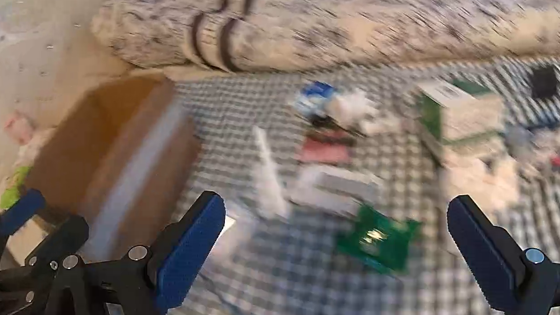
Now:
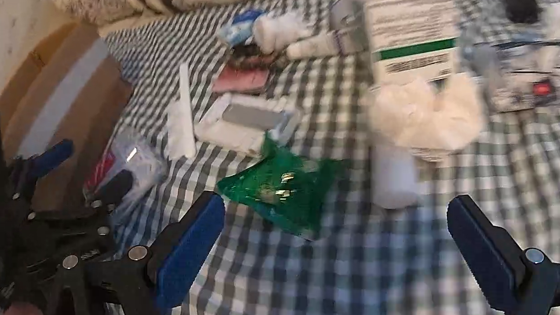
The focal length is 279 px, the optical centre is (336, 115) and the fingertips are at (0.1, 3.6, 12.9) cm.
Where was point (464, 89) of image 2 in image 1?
[506, 167]
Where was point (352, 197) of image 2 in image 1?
[427, 246]
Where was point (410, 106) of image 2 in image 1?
[473, 182]
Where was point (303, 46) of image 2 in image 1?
[375, 124]
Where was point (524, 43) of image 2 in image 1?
[546, 124]
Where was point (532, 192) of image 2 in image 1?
[550, 235]
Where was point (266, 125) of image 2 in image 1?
[356, 193]
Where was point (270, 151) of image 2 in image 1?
[366, 214]
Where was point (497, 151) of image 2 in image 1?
[525, 208]
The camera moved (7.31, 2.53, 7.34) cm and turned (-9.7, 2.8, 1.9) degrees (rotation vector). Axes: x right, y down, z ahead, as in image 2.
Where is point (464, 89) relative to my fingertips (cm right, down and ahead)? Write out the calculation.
In image 1: (506, 167)
Lens distortion: too large to triangulate
Depth ≈ 18.6 cm
Right of the camera ≈ 9.2 cm
Down from the camera ≈ -1.8 cm
From the fingertips = (right, down, depth) - fingertips = (9.2, -1.8, 18.6) - (0.1, 3.6, 12.9) = (9.1, -5.4, 5.7) cm
Between the fingers? no
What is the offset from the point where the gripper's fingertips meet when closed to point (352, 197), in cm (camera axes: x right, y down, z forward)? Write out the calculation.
In image 1: (427, 246)
Lens distortion: too large to triangulate
Depth ≈ 20.5 cm
Right of the camera ≈ 1.1 cm
Down from the camera ≈ 6.2 cm
From the fingertips = (right, down, depth) - fingertips = (1.1, 6.2, 20.5) - (0.1, 3.6, 12.9) = (1.0, 2.6, 7.6) cm
Between the fingers? no
